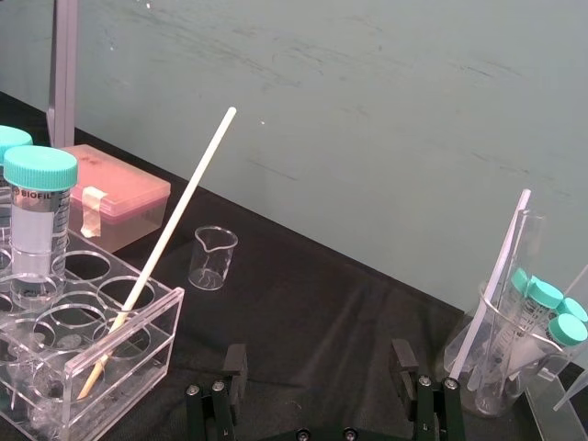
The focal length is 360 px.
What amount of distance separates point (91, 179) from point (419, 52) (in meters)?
0.56

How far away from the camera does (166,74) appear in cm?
79.6

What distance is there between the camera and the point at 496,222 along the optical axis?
670 millimetres

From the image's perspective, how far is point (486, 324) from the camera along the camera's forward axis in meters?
0.31

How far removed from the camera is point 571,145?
0.59 m

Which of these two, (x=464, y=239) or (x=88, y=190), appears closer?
(x=88, y=190)

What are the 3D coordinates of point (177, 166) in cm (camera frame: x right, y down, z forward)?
(-28.8, -14.3, 86.9)

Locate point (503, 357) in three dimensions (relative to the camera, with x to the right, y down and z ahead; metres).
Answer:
(0.172, 0.110, 0.299)

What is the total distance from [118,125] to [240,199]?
0.36 m

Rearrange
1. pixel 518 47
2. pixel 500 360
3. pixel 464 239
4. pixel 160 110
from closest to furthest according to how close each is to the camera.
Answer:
pixel 500 360, pixel 518 47, pixel 464 239, pixel 160 110

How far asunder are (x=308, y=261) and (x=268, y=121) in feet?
1.35

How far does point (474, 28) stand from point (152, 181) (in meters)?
0.56

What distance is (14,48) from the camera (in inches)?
35.89

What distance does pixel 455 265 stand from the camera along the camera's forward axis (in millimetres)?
722

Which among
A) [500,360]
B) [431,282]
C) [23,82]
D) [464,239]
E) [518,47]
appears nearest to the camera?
[500,360]

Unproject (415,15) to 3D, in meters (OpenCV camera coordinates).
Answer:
(0.200, -0.358, 0.608)

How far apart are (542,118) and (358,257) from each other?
0.42m

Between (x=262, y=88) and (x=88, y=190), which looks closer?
(x=88, y=190)

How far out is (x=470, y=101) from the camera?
62.2 centimetres

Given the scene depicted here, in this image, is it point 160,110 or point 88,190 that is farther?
point 160,110

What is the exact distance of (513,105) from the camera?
603mm

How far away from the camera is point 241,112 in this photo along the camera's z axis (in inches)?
30.24

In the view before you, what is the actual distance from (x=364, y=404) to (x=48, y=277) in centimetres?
24.1
